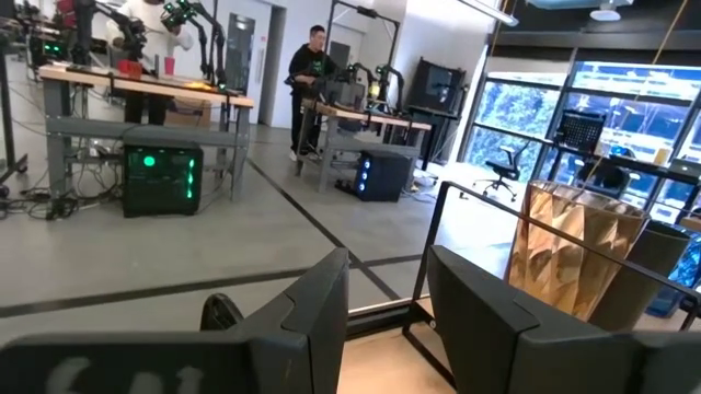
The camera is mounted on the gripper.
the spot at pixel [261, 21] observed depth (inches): 194.9
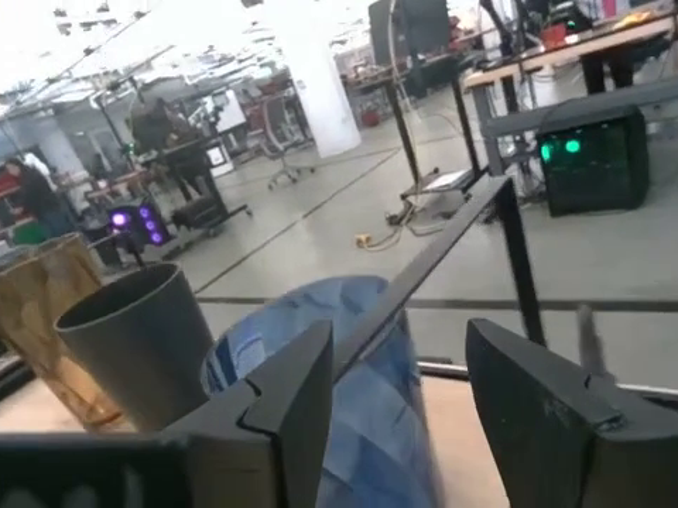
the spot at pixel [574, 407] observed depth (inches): 2.5
